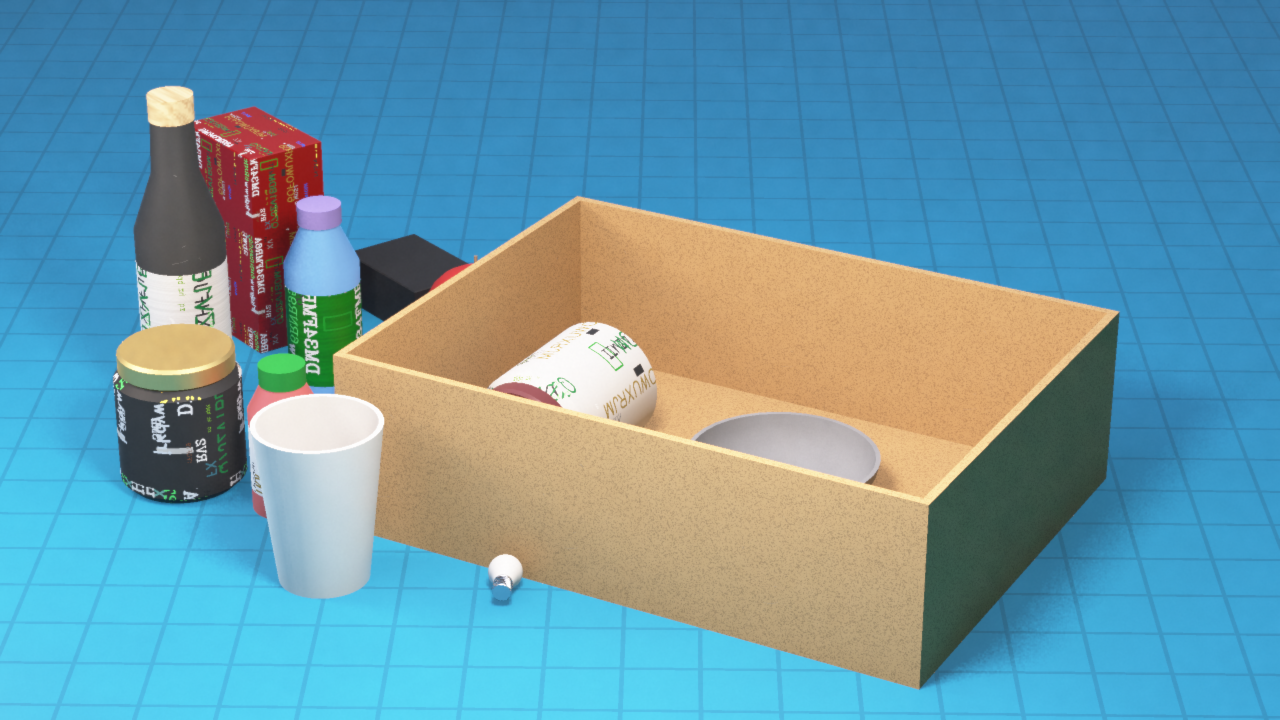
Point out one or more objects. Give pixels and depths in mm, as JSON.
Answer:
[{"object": "jar", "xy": [179, 413], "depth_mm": 1825}, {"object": "bulb", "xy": [504, 575], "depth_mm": 1743}]

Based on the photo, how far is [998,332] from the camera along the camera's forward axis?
1.89 metres

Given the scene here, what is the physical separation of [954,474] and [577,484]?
0.23 meters

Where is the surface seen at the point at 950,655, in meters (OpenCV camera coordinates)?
(0.182, 0.173, 1.691)

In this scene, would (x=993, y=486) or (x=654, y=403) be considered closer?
(x=993, y=486)

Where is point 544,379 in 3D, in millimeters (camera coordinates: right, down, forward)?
(-61, 12, 1832)

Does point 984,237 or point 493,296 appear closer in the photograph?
point 493,296

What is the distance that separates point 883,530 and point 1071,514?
257mm

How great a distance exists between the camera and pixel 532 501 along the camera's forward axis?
174.6cm

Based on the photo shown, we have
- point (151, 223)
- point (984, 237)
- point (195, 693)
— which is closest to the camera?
point (195, 693)

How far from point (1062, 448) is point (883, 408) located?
18.4cm

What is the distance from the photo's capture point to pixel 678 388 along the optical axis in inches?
79.07

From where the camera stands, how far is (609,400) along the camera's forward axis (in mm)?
1855

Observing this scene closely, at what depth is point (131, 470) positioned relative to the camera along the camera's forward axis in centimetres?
185.6

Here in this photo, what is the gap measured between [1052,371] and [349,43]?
109.5cm

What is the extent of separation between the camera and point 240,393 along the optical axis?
6.097 ft

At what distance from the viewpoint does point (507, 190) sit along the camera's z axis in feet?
7.71

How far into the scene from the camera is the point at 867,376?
1949mm
